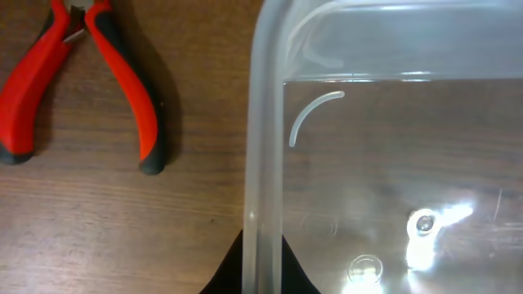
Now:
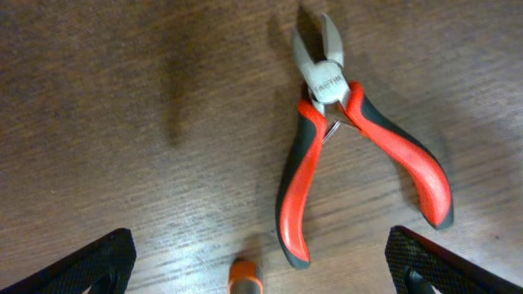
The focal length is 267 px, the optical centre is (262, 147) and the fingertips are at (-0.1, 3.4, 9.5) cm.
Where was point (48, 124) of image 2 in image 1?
out of view
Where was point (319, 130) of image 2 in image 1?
[56, 19]
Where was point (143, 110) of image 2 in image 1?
out of view
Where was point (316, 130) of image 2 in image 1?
[54, 18]
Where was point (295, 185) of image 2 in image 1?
[20, 67]
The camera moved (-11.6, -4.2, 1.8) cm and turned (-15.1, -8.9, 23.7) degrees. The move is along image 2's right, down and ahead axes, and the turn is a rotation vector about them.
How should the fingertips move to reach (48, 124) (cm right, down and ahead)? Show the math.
In image 1: out of view, so can't triangulate
Estimated depth ≈ 11.2 cm
Right of the camera = (x − centre x) × depth / focal length = (48 − 262) × 11.2 / 267 = -9.0 cm
Down from the camera = (y − centre y) × depth / focal length = (124 − 147) × 11.2 / 267 = -1.0 cm
Offset = (right, down, depth) − fingertips = (-9.0, -1.0, 11.2) − (-0.1, 3.4, 9.5) = (-8.9, -4.4, 1.7) cm
Between the fingers? no
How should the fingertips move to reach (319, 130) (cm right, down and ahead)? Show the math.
In image 1: (56, 19)
Lens distortion: small
With the camera's turn undone = (56, 19) rotated by (15.1, 8.9, -23.7) degrees = (49, 36)
Disparity in x = 49 − 319 = -270 px
Pixels from centre = 49 − 262 = -213 px
Depth = (focal length × move right − pixels from centre × move ahead) / disparity = (267 × (-11.6) − (-213) × 1.8) / (-270) = (-3097.2 − (-383.4)) / (-270) = -2713.8 / (-270) = 10.1 cm
Right of the camera = (x − centre x) × depth / focal length = (319 − 262) × 10.1 / 267 = 2.2 cm
Down from the camera = (y − centre y) × depth / focal length = (130 − 147) × 10.1 / 267 = -0.6 cm
Offset = (right, down, depth) − fingertips = (2.2, -0.6, 10.1) − (-0.1, 3.4, 9.5) = (2.3, -4.0, 0.6) cm
Between the fingers? no
